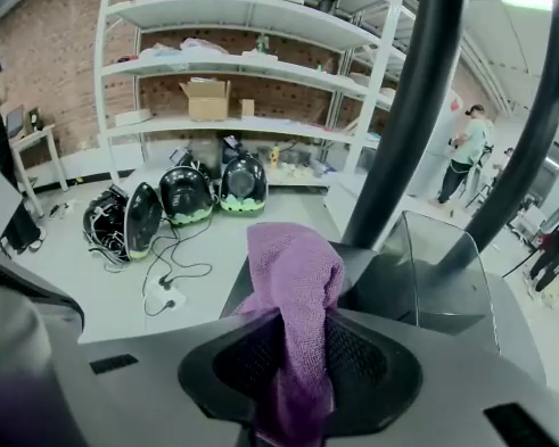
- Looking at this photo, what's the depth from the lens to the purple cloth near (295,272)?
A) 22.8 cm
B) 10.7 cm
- B)
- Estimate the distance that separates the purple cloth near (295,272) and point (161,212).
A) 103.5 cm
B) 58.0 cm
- A)
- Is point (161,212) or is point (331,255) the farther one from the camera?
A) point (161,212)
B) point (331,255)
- A)
